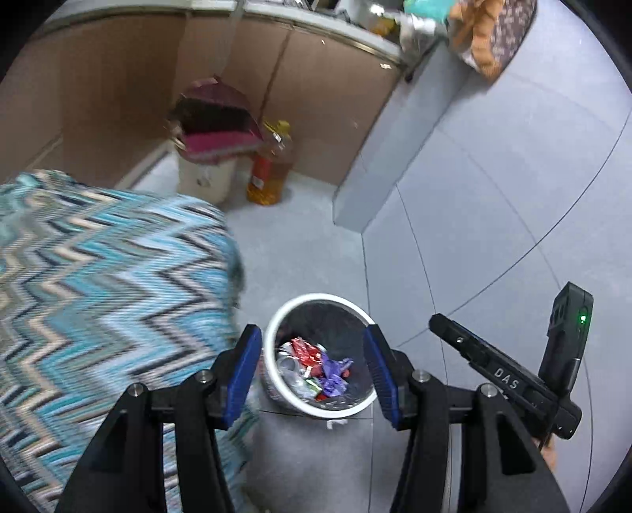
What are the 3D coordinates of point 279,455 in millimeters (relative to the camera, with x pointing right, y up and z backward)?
(-84, -481, -473)

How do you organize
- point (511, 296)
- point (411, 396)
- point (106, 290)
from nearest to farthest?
point (411, 396), point (106, 290), point (511, 296)

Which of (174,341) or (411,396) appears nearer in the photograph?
(411,396)

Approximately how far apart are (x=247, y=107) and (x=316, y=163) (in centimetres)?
43.5

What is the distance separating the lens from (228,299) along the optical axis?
0.220m

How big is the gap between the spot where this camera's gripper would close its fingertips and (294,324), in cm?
40.3

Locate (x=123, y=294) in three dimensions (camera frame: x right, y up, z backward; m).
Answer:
(-0.162, -0.024, -0.160)

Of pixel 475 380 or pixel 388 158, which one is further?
pixel 388 158

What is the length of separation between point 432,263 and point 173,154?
4.073 ft

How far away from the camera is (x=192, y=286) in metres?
0.192

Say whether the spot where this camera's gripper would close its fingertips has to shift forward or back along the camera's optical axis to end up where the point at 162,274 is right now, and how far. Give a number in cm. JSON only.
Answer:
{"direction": "forward", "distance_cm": 5.5}

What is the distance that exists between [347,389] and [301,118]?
3.183ft

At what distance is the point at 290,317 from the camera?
477 mm

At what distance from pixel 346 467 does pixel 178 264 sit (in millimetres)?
671

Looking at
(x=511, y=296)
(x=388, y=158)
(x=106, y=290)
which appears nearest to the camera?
(x=106, y=290)

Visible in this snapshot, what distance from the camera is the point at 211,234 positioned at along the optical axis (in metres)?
0.230

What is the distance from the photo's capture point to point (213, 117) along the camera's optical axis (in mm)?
639

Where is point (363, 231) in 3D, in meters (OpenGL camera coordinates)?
(0.233, 0.160, -1.096)

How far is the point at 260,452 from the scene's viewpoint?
0.464 metres

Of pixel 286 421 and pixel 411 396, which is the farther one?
pixel 286 421

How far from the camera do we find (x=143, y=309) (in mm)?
162

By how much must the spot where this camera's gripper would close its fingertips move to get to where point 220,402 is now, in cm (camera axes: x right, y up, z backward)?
(-2.9, -0.9, 6.6)

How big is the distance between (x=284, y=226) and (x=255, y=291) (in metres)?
0.329

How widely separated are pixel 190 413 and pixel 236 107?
872 mm

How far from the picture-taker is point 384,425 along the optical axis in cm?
55.6

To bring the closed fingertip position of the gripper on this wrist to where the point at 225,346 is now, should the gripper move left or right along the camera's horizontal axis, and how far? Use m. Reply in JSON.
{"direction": "left", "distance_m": 0.073}

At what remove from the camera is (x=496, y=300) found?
1.199 ft
